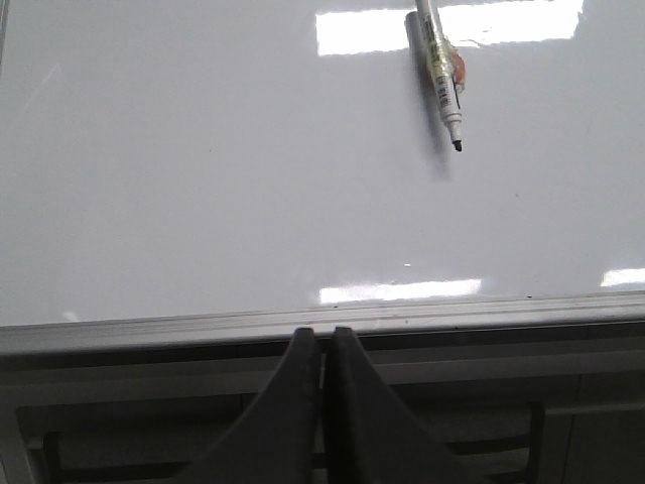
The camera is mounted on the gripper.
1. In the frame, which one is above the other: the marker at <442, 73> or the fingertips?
the marker at <442, 73>
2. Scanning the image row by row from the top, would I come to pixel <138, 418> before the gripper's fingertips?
no
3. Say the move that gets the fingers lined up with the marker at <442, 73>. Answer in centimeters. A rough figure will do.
9 centimetres to the right, 5 centimetres up
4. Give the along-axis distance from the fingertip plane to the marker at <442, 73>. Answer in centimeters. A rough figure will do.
27 centimetres
